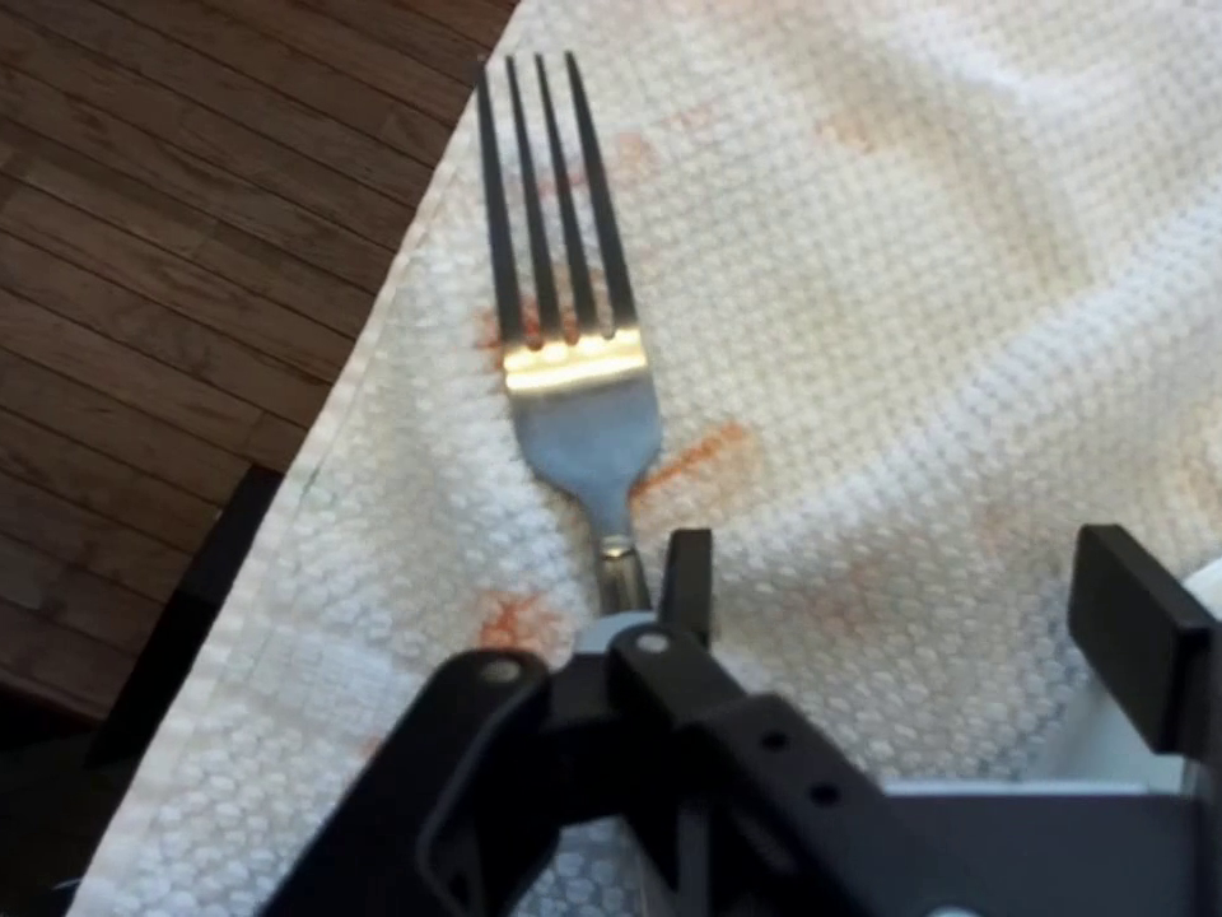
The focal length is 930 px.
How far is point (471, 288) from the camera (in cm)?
17.7
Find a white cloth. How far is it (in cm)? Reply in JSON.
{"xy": [1086, 256], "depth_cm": 19.7}
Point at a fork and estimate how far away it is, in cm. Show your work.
Pixel: (577, 377)
Edge pixels: (501, 349), (636, 322)
Size in pixels = √((636 − 501)² + (349 − 322)²) = 138 px
Actual size ≈ 2.6 cm
Distance = focal length × actual size ÷ size in pixels = 930 × 2.6 ÷ 138 = 17.5 cm
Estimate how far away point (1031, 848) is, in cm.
8.8
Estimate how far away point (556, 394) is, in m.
0.174
